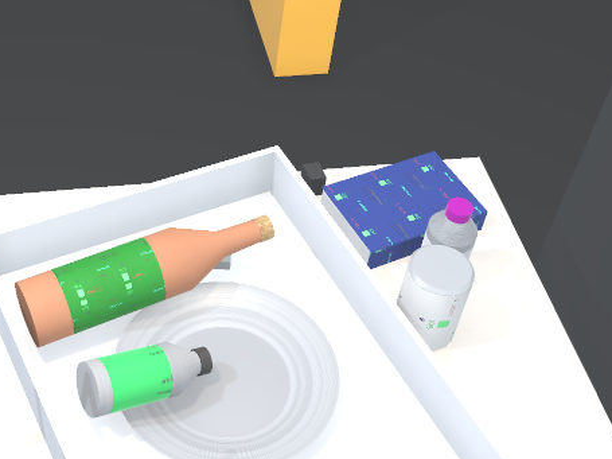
Operator: Say how far the block seen at column 314, row 177 is from the plate seen at column 246, row 382.
Options: 0.203 metres | 0.316 metres
Robot: 0.316 metres
Operator: What depth does the camera see the bottle seen at column 128, row 277 at?
Options: 1.147 metres | 0.645 metres | 2.040 metres
Robot: 1.147 metres
Operator: How far is the surface at column 397, row 385 located from the bottle seen at column 128, row 277?
Options: 0.325 metres | 0.612 metres
Robot: 0.325 metres
Operator: Measure how far the surface at column 443, row 327 and the surface at column 145, row 396 are from each other.
Options: 0.348 metres | 0.228 metres | 0.098 metres | 0.149 metres
Robot: 0.348 metres
